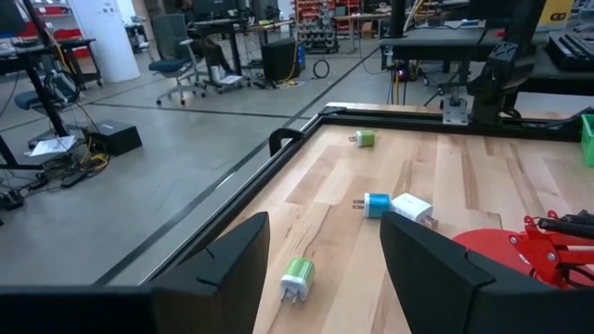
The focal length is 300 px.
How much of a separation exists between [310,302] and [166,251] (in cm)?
151.3

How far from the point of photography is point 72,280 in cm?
148.4

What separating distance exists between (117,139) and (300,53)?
297.3 centimetres

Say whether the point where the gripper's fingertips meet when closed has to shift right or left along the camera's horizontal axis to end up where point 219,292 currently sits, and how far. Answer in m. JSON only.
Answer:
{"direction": "left", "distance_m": 0.026}

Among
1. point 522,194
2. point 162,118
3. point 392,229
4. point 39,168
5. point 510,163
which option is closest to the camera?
point 392,229

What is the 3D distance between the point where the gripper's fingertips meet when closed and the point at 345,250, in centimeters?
28.9

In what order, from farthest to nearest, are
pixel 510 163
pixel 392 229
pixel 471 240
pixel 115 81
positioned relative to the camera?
pixel 115 81 > pixel 510 163 > pixel 471 240 > pixel 392 229

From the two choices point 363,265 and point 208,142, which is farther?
point 208,142

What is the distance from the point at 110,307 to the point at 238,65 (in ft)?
15.676

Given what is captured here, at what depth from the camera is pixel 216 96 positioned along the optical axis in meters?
4.212

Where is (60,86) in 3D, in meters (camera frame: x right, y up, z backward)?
(-2.094, 0.727, -2.603)

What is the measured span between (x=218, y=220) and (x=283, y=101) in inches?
135.89

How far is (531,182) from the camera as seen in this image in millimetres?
475

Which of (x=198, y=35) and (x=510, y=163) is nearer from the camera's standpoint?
(x=510, y=163)

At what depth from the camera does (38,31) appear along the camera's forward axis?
2.301 meters

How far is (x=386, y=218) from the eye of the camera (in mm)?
101

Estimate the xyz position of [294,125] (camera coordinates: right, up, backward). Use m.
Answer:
(-0.050, 0.443, -3.041)

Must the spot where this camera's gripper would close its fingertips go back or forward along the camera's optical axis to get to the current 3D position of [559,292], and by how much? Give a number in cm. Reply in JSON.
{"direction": "back", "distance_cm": 6.8}

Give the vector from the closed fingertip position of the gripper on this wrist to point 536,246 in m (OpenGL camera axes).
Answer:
(0.200, -0.049, -0.154)

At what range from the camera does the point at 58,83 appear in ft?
8.492

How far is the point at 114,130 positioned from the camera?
2810 mm

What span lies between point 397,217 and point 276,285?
0.277m

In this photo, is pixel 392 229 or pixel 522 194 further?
pixel 522 194

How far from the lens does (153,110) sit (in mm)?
3835

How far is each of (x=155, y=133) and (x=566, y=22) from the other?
3267 millimetres

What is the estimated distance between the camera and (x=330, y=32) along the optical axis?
18.033 feet

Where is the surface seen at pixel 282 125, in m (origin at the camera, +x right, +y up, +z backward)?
(-0.173, 0.446, -3.060)
